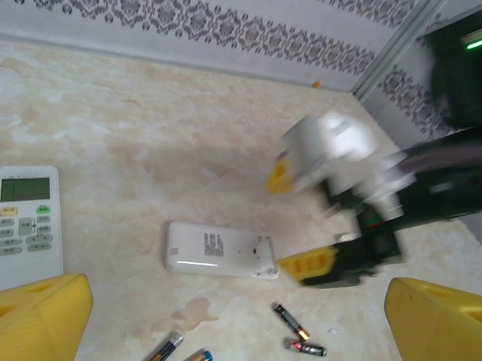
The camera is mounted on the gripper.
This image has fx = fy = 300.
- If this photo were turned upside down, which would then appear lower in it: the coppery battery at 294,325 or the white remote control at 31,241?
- The white remote control
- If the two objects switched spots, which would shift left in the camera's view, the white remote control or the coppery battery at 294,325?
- The coppery battery
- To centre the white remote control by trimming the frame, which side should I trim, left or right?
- Right
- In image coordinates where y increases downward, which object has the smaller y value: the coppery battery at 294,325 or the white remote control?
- The white remote control
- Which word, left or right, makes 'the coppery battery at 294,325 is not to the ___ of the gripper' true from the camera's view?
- Left
